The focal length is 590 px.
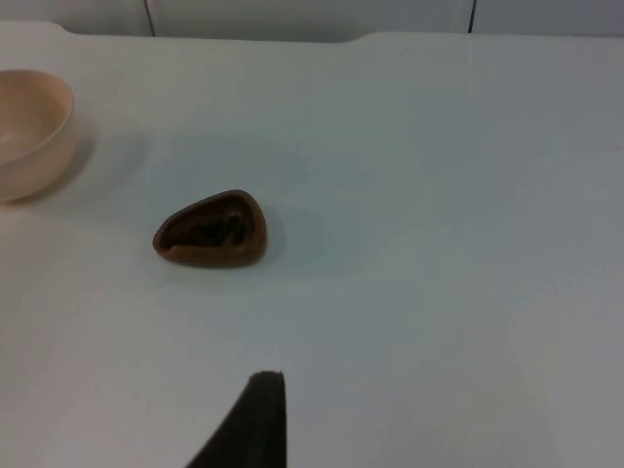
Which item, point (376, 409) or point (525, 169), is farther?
point (525, 169)

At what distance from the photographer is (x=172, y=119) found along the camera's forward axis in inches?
24.96

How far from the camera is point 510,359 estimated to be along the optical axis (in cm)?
43.2

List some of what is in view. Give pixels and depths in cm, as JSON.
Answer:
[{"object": "cup", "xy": [212, 231], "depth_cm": 51.3}, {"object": "bowl", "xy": [29, 132], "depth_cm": 60.8}]

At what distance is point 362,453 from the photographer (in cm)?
39.1

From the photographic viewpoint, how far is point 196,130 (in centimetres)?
62.1

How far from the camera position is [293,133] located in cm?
61.3

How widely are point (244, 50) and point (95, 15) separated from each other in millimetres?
205

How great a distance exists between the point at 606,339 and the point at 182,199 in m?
0.373

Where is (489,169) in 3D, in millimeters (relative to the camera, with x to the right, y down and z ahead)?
(169, -78, 564)

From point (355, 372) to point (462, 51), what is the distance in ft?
1.451

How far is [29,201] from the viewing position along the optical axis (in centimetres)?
56.0

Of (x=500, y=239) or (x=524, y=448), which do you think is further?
(x=500, y=239)

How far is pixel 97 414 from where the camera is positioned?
417 millimetres

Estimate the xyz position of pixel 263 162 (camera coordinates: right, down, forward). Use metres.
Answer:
(-0.046, -0.088, 0.584)

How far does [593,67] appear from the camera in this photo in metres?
0.665

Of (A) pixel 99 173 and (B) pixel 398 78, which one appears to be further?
(B) pixel 398 78

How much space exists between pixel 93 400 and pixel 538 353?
32.1 centimetres
